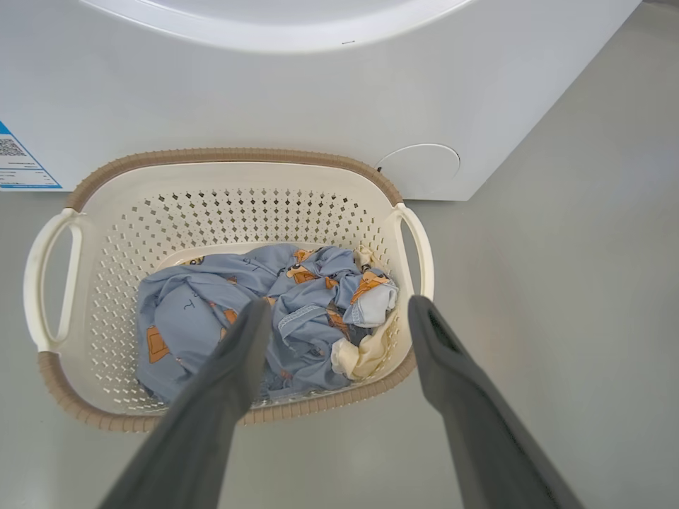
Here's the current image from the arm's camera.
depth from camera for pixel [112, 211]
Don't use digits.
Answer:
Twelve inches.
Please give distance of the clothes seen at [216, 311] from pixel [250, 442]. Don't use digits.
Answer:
Five inches.
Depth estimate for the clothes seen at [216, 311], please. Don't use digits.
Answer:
Thirteen inches.
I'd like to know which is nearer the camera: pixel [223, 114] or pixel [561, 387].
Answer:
Pixel [223, 114].
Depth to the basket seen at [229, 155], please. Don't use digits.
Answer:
Thirteen inches.
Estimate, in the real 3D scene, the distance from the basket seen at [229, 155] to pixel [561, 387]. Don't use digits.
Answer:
Eighteen inches.
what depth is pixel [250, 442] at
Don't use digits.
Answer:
Fourteen inches.
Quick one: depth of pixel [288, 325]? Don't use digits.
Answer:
Twelve inches.
